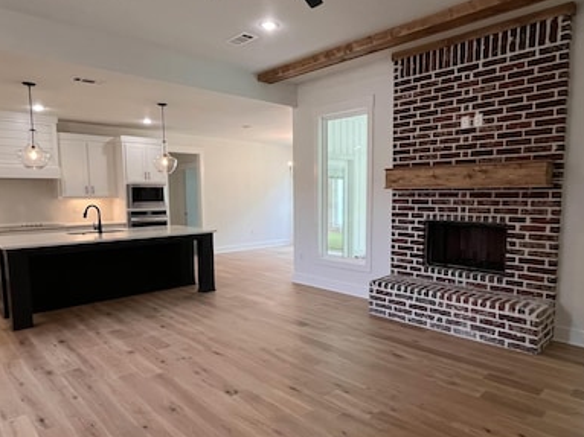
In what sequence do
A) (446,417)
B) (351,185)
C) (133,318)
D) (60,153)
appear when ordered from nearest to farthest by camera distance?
(446,417), (133,318), (351,185), (60,153)

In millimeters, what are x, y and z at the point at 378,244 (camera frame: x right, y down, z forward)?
(1099, 337, 4887)

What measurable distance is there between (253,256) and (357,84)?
4.58 m

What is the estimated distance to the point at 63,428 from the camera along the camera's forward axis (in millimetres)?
2330

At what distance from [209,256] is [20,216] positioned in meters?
3.50

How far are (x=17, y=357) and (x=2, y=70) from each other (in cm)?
283

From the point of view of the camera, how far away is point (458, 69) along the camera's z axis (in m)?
3.96

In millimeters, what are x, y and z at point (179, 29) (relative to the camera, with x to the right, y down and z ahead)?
(-1071, -1811, 3979)

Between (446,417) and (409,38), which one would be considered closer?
(446,417)

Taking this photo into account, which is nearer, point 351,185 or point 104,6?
point 104,6

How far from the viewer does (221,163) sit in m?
9.13

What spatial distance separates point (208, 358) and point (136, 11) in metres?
3.03

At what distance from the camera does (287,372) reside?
297 centimetres

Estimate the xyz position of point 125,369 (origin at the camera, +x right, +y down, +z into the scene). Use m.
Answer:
(-1.27, 1.17, 3.10)

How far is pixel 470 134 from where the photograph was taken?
3.91 meters

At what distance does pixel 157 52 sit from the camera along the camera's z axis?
4.45 meters

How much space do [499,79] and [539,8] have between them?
0.62m

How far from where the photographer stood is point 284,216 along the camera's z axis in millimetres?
10474

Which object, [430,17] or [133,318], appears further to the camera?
[133,318]

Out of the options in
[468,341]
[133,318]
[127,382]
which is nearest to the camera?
[127,382]

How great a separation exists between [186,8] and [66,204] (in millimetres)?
5028

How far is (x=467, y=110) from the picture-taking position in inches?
154

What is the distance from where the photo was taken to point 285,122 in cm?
713
